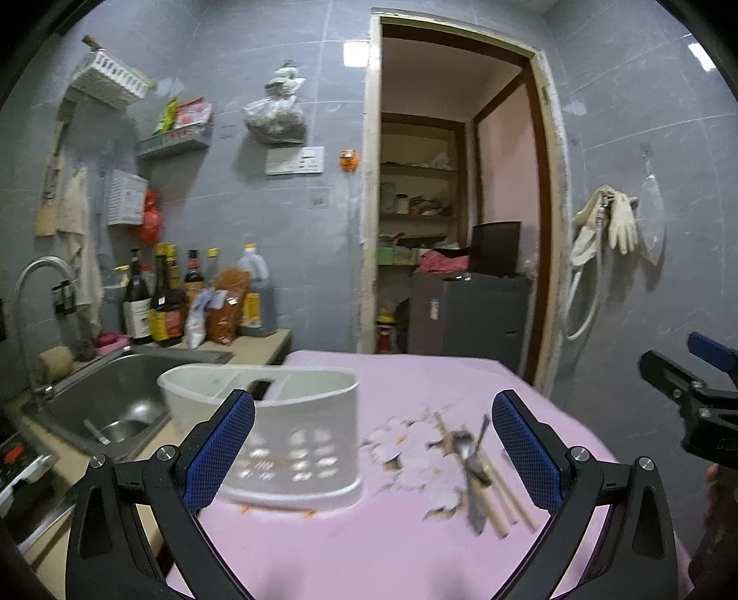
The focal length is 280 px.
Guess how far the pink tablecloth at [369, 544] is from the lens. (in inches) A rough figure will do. The camera is 7in from the pink tablecloth at [369, 544].
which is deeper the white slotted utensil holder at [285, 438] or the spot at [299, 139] It's the spot at [299, 139].
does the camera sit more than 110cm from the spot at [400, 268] yes
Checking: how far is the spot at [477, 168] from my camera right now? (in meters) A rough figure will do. It's roughly 1.81m from the lens.
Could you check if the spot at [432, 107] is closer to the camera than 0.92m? no
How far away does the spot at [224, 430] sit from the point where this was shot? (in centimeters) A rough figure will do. Around 8cm.
